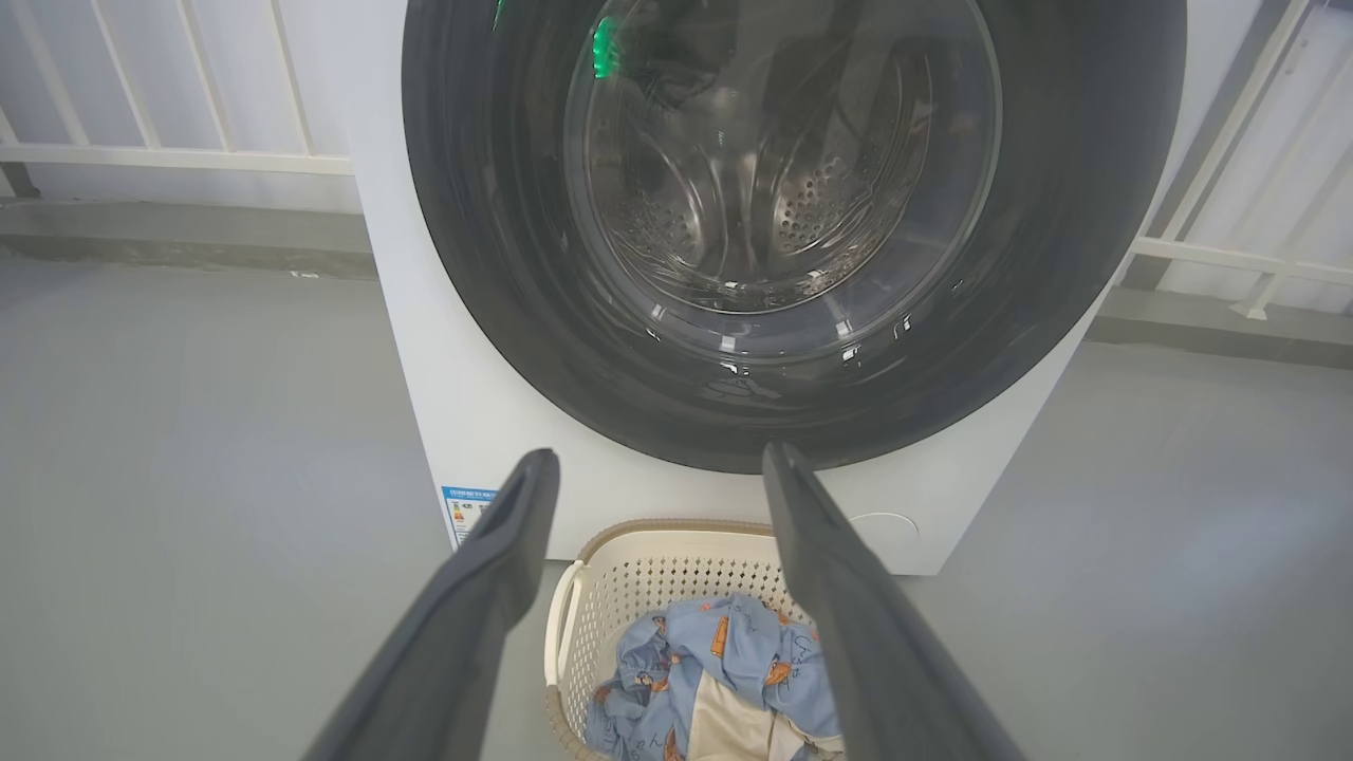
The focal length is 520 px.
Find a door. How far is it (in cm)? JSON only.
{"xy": [477, 264], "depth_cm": 36.5}
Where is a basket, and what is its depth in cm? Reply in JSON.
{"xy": [635, 571], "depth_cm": 52.6}
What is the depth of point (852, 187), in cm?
41.8
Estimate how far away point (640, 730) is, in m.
0.431
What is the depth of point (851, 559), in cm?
7.8
